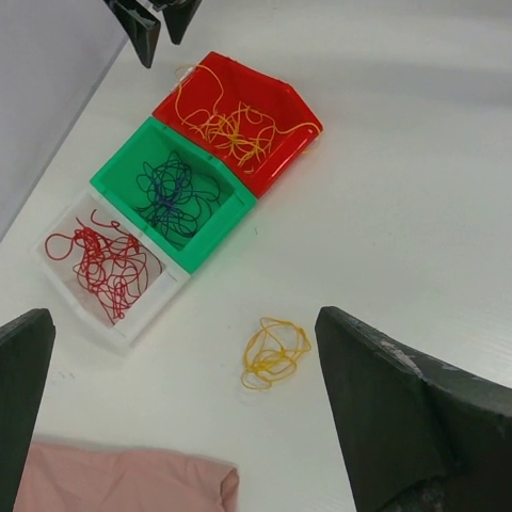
forward distance from the gripper tips along the approach axis to the pink cloth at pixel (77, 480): 2 inches
required lateral move for the pink cloth: Left
